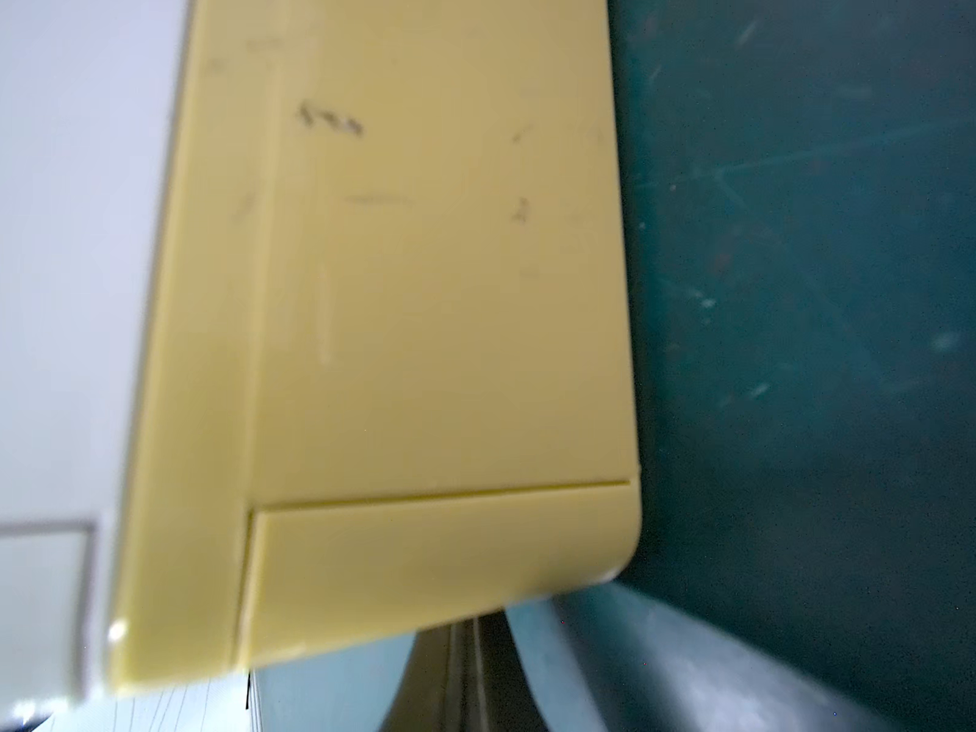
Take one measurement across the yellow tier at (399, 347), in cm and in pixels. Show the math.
Actual size ≈ 7.0 cm
Edges: (145, 347), (629, 347)
Size in pixels = 629 - 145 = 484 px
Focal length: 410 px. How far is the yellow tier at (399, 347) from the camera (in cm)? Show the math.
Distance from the camera = focal length · actual size / size in pixels = 410 · 7.0 / 484 = 5.9 cm
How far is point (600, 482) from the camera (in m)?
0.066
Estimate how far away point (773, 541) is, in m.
0.058
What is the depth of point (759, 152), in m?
0.065
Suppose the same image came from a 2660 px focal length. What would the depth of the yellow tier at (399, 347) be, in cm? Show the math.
Distance from the camera = focal length · actual size / size in pixels = 2660 · 7.0 / 484 = 38.5 cm
